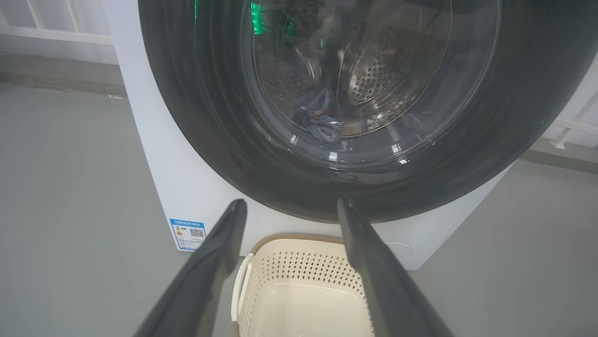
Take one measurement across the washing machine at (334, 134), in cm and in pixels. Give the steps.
Physical size ≈ 52.0 cm
Edges: (139, 134), (540, 134)
Apparent size = 540 - 139 = 401 px
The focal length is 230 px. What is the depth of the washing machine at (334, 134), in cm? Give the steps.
Depth = focal length * physical size / apparent size = 230 * 52.0 / 401 = 29.8 cm
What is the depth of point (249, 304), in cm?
39.5
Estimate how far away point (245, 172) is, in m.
0.32
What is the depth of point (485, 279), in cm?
56.4
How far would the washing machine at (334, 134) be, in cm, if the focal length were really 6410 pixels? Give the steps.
Depth = focal length * physical size / apparent size = 6410 * 52.0 / 401 = 831.2 cm
